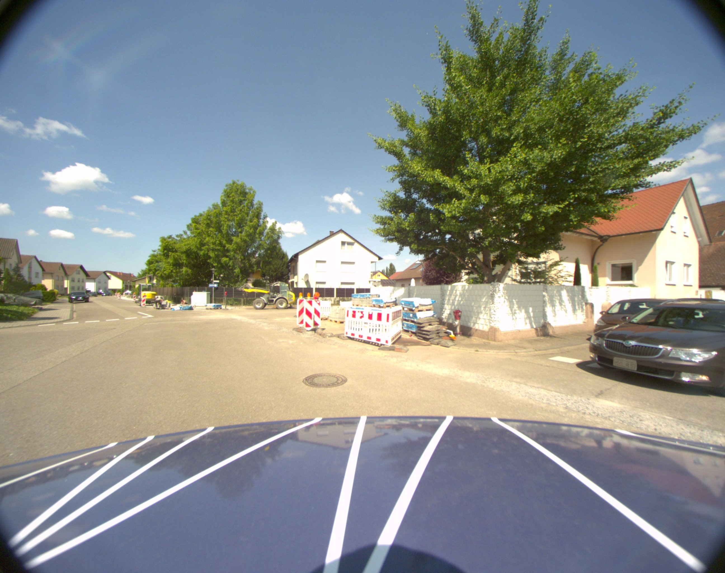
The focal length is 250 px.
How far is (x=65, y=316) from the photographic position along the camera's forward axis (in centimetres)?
1734

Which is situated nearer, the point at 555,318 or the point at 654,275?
the point at 555,318

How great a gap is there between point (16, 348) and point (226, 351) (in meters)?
6.19

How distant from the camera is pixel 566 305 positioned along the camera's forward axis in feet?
33.9

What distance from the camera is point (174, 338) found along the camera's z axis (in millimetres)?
8514

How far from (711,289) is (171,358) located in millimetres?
34165

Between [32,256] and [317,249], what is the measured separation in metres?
72.9

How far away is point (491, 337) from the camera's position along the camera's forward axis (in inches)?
332

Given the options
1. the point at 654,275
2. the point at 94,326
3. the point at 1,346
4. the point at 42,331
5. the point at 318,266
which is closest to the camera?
the point at 1,346

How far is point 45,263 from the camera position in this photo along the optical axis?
70.1 metres

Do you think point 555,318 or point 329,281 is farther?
point 329,281

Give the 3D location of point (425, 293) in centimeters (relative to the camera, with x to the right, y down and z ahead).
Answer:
(298, 19, 1233)

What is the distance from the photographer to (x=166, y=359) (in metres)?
6.06

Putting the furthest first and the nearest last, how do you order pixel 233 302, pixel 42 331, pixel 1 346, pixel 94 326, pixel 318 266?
pixel 318 266 > pixel 233 302 > pixel 94 326 > pixel 42 331 > pixel 1 346

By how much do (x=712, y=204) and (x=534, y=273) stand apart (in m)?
31.0

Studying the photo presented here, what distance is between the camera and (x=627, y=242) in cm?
1515

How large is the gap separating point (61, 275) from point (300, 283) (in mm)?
87041

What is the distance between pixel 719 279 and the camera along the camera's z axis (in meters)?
19.9

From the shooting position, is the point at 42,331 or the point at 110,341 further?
the point at 42,331

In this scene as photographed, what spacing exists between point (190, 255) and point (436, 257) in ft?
92.5

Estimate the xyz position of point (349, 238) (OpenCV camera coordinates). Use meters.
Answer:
(-1.92, -6.86, 34.36)

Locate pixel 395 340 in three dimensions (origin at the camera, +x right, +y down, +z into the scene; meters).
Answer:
(0.98, 1.61, 8.01)

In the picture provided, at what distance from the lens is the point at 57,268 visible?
228ft
